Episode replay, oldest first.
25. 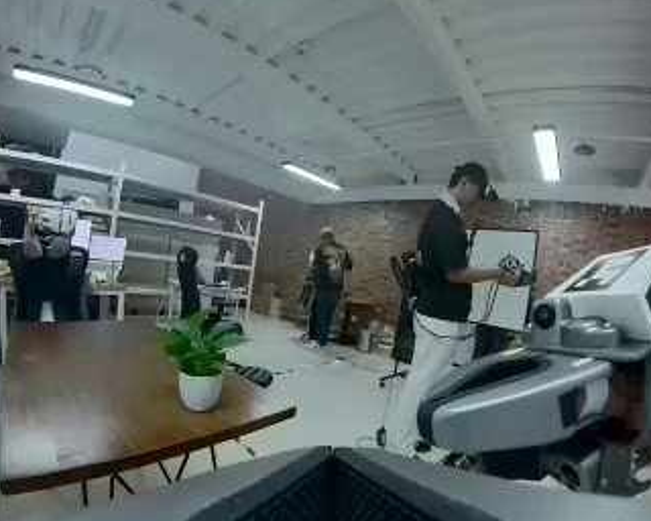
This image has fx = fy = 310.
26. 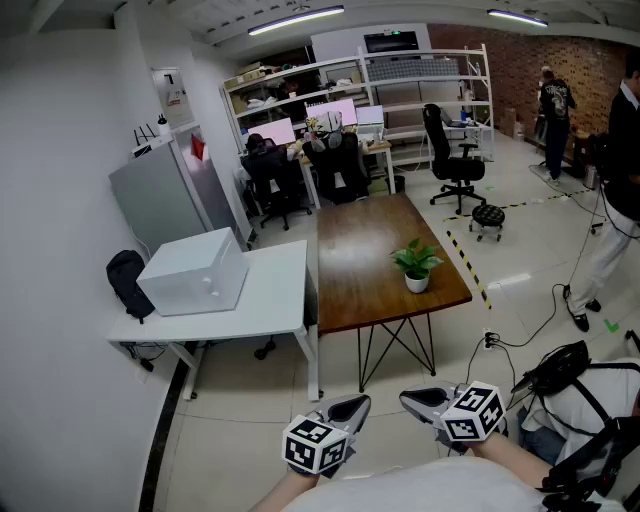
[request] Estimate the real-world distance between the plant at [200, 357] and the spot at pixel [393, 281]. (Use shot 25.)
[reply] 4.35 meters
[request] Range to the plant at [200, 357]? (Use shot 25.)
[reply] 0.62 meters
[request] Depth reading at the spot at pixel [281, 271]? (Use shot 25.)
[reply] 6.20 meters
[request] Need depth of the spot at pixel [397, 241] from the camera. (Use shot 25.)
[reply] 4.83 meters
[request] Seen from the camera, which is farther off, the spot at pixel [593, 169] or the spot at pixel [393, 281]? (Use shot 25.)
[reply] the spot at pixel [393, 281]
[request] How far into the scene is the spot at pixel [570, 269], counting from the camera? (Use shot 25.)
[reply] 3.23 meters
